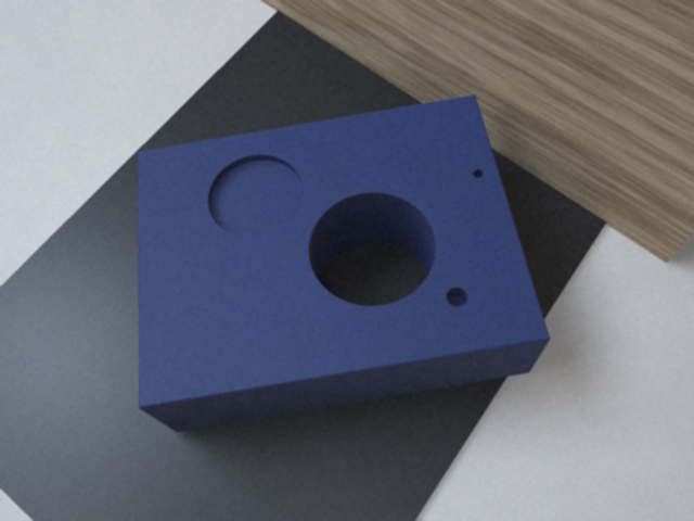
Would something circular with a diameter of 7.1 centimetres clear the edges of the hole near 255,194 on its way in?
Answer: Nope.
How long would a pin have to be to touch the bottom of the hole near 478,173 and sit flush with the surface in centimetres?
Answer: Approximately 0.5 centimetres.
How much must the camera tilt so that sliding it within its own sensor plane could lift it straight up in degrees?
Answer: Approximately 64°.
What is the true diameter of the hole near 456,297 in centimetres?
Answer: Approximately 0.8 centimetres.
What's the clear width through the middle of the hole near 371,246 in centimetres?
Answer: Approximately 5.0 centimetres.
